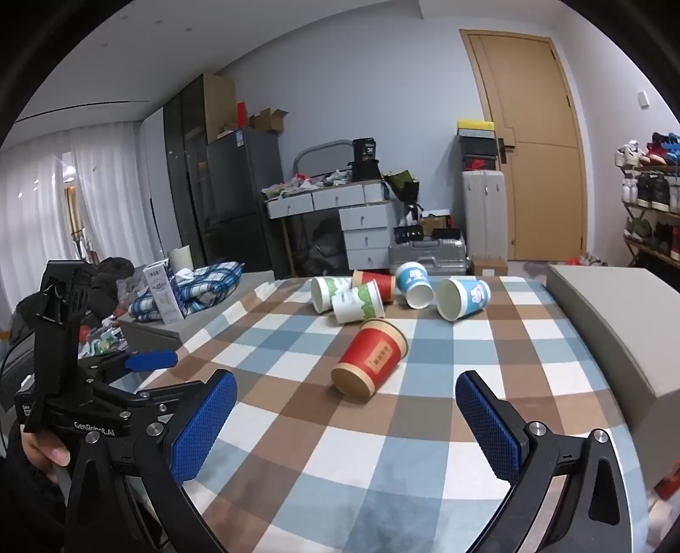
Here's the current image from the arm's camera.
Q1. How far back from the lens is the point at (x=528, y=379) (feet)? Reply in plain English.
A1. The depth is 0.9 ft.

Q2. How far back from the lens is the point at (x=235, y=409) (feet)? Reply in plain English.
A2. The depth is 1.0 ft.

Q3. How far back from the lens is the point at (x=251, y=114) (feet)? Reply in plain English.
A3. The depth is 7.0 ft.

